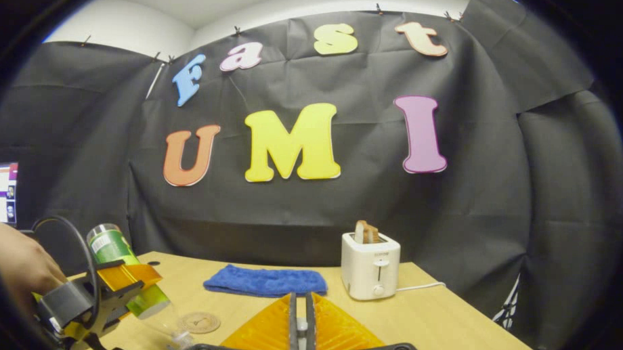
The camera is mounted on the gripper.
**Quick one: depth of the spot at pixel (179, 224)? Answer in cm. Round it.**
Roughly 77 cm

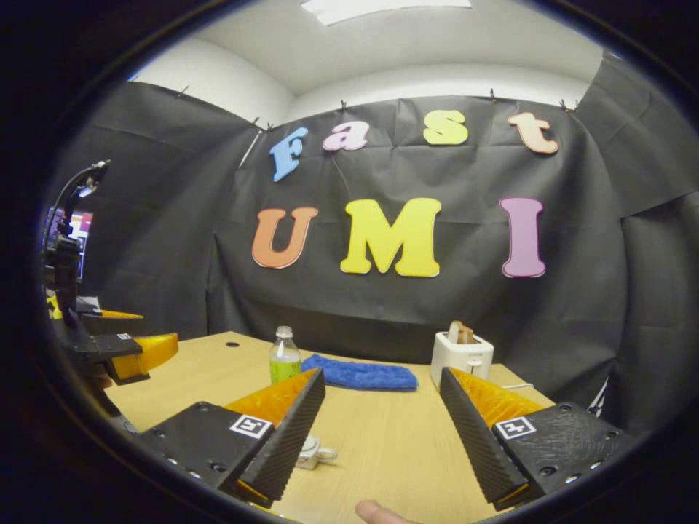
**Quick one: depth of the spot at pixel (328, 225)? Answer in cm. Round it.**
Roughly 88 cm

